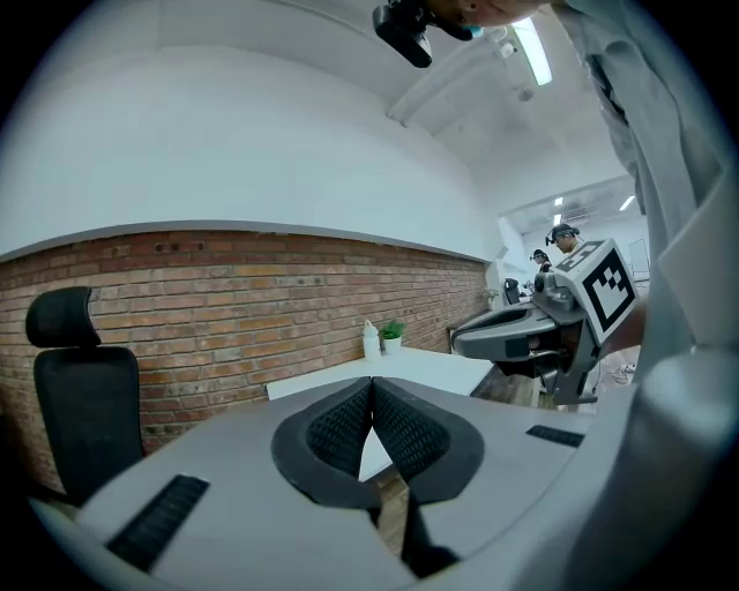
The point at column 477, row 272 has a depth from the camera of 2223 mm.
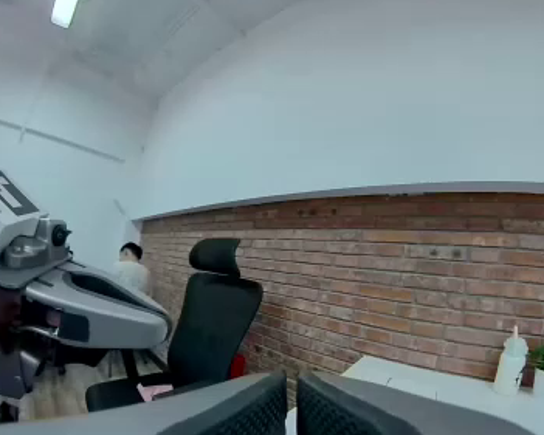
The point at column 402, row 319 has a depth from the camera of 778 mm.
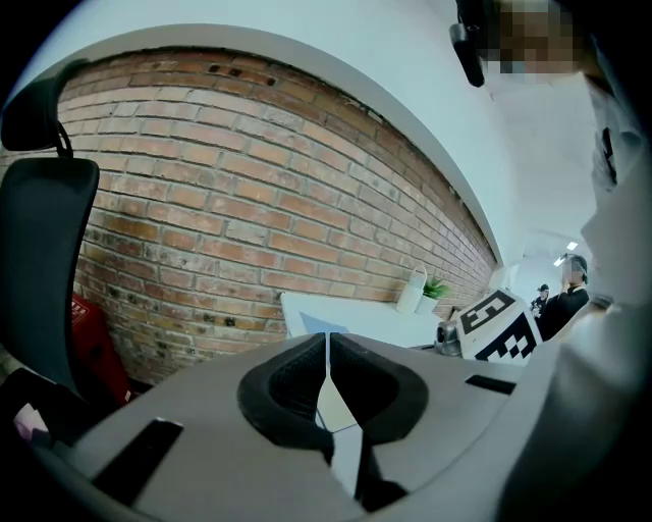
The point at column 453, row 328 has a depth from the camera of 126 mm.
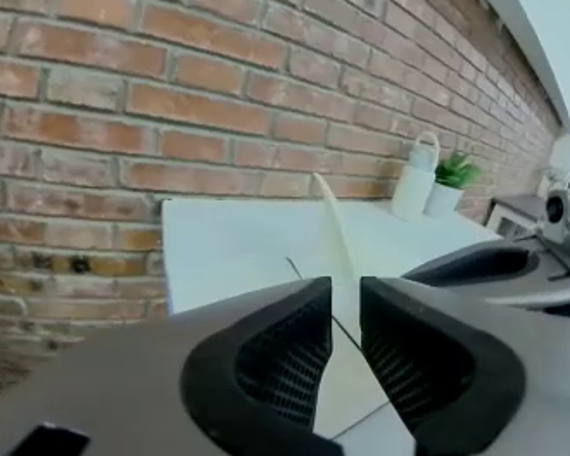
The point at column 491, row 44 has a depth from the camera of 569 mm.
